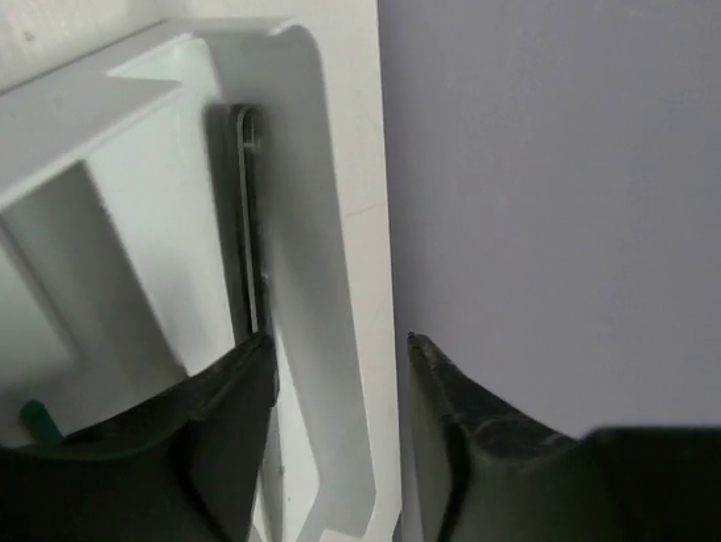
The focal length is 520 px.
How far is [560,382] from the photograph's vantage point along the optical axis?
0.399m

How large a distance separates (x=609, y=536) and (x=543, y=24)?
0.891 ft

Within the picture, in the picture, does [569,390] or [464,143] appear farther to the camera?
[569,390]

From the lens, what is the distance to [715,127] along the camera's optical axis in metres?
0.255

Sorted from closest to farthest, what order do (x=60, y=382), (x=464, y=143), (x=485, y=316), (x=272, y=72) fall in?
1. (x=60, y=382)
2. (x=272, y=72)
3. (x=464, y=143)
4. (x=485, y=316)

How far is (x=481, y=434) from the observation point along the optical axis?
0.248 feet

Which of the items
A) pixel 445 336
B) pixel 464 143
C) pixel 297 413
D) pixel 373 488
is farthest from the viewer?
pixel 445 336

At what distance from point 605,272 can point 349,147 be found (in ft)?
0.602

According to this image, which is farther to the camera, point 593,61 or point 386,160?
point 386,160

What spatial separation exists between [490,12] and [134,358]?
0.777 feet

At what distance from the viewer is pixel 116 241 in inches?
4.03

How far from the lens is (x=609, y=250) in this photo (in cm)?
31.7

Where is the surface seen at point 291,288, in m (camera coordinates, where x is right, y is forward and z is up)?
(-0.028, 0.207, -0.007)

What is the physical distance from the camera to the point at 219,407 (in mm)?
94

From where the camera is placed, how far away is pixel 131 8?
126 millimetres

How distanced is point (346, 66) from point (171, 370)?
0.177m

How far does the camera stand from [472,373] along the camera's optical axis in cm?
43.1

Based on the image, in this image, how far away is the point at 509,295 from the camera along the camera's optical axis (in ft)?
1.205

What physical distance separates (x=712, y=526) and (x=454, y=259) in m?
0.340

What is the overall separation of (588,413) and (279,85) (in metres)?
0.367

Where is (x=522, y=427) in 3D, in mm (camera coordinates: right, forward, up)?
(25, 80, -24)

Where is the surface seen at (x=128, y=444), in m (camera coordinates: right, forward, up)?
(-0.031, 0.069, -0.024)
